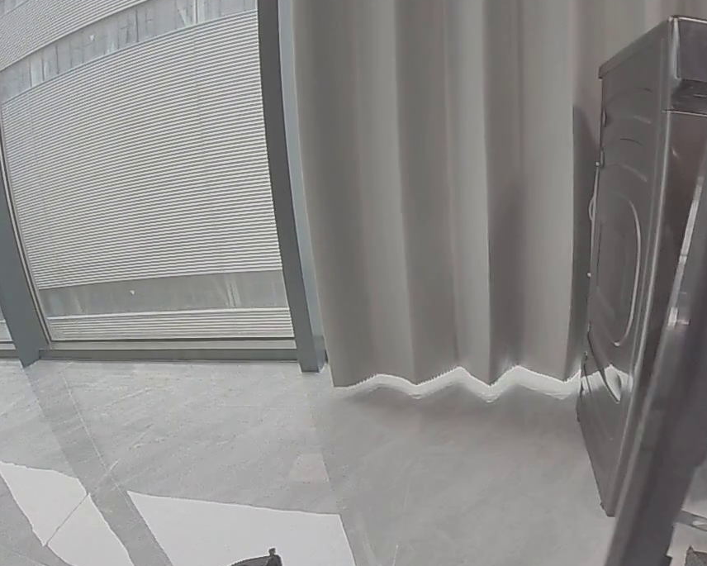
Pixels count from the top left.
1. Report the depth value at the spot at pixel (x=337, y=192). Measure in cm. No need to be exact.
Looks like 110 cm.
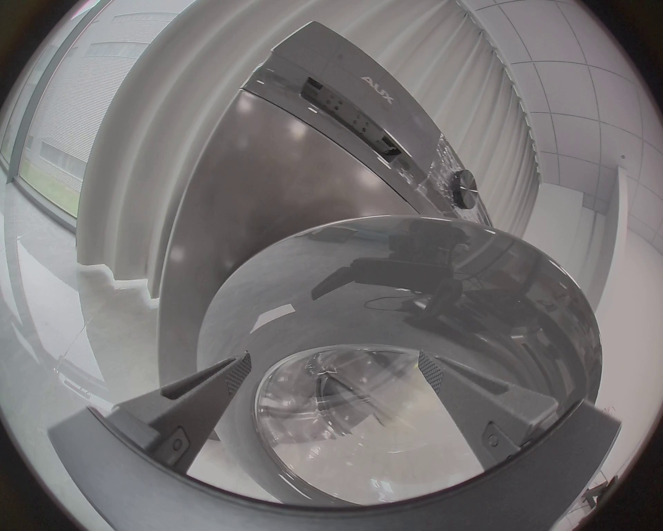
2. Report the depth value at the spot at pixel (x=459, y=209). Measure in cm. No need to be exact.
Looks like 23 cm.
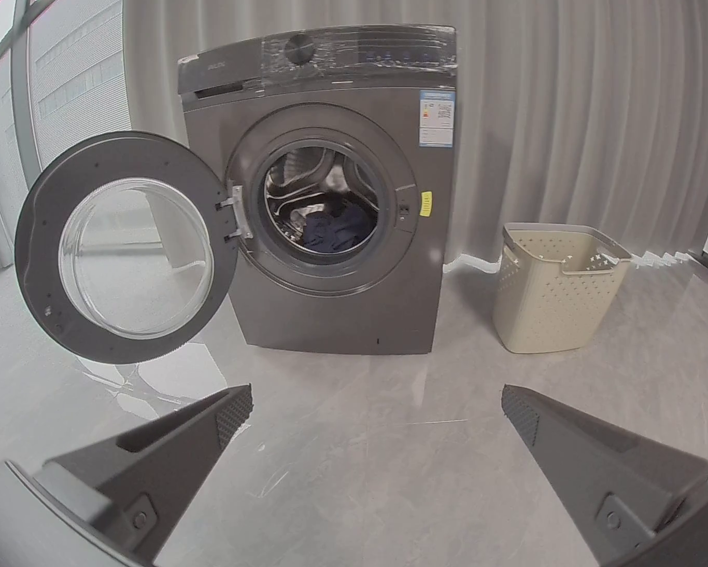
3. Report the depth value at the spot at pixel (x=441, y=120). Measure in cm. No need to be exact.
Looks like 44 cm.
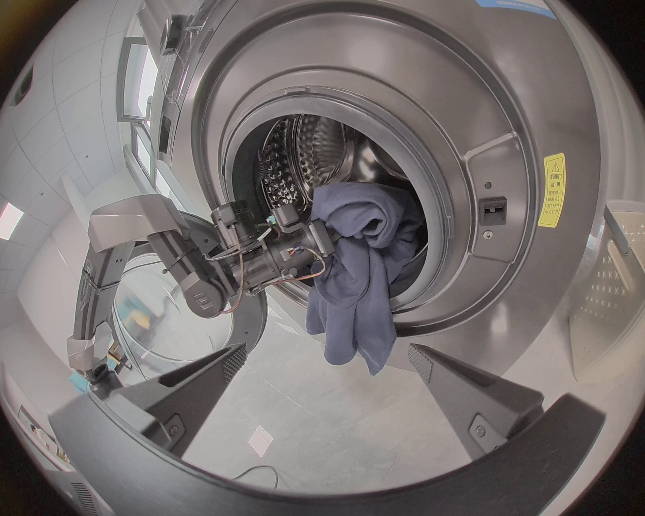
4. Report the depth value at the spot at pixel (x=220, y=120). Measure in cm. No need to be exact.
Looks like 16 cm.
